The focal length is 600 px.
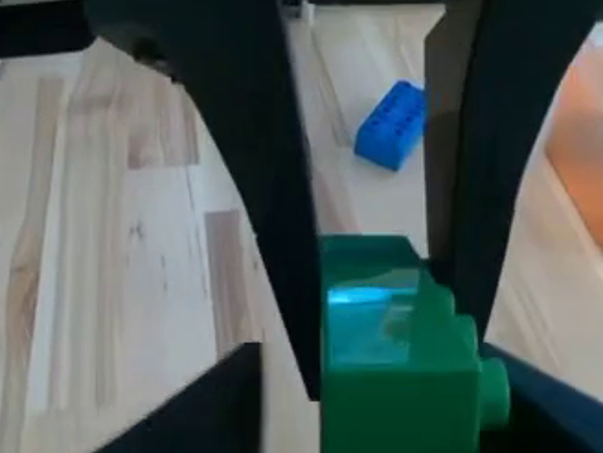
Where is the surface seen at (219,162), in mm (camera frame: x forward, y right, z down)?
(377, -51, -39)

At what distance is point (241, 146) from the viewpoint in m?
0.10

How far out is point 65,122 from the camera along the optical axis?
0.39 meters

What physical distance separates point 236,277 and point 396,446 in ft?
0.82

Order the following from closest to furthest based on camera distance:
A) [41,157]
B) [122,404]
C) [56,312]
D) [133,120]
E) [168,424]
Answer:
[168,424] → [122,404] → [56,312] → [41,157] → [133,120]

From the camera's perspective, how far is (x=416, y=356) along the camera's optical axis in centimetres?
7.6

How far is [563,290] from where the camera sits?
1.081ft

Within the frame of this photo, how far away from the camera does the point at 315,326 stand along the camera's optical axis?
98mm

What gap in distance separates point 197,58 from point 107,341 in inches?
9.04

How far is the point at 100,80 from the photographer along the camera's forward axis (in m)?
0.42

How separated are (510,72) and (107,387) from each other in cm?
23.7

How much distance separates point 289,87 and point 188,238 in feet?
0.83

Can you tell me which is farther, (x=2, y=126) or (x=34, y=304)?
(x=2, y=126)

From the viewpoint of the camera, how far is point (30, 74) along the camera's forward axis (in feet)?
1.37

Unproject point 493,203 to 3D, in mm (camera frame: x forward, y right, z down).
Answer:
(110, 35, -4)

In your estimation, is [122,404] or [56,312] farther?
[56,312]

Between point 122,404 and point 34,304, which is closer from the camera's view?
point 122,404

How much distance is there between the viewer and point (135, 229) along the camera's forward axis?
33.7cm

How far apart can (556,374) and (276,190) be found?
25.3 cm

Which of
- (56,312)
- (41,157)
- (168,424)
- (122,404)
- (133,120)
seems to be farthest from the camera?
(133,120)

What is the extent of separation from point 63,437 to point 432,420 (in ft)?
0.75

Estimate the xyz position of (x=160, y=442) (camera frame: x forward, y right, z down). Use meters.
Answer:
(0.068, -0.016, 0.025)

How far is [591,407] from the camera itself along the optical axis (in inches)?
2.94
